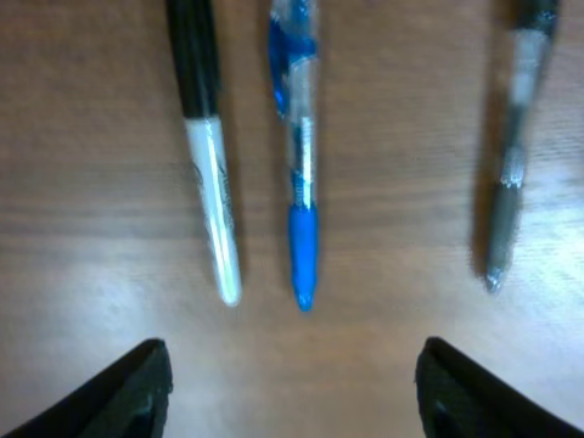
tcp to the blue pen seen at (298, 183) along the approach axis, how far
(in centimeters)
The blue pen seen at (298, 183) is 7.2 cm ahead.

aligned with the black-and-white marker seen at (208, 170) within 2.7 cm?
No

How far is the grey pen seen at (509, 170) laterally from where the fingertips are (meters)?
0.082 m right, roughly.

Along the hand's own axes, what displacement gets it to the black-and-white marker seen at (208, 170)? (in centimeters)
Using the gripper's own axes, the move from the fingertips to the black-and-white marker seen at (208, 170) is 3.3 cm left, 2.5 cm up and 6.7 cm forward.

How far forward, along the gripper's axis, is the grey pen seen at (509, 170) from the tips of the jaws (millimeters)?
Close to 75 mm.

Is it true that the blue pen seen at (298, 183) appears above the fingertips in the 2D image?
Yes.

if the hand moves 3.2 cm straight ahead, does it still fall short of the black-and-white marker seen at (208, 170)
Yes

